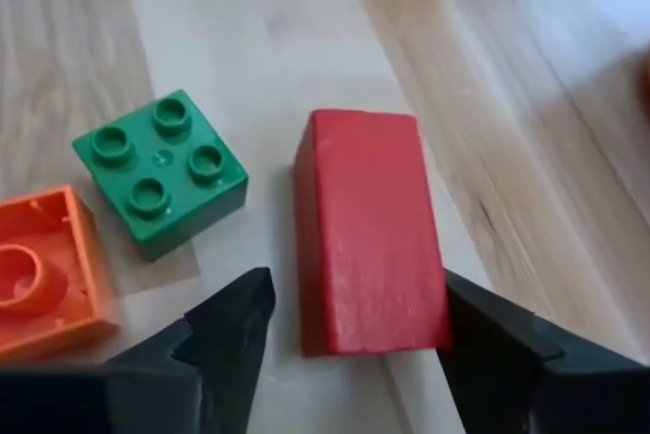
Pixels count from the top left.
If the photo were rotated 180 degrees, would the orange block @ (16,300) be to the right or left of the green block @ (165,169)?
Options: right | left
right
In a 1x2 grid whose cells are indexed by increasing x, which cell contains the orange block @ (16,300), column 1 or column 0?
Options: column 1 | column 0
column 0
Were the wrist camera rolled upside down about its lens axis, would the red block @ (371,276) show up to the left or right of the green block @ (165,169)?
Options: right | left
left
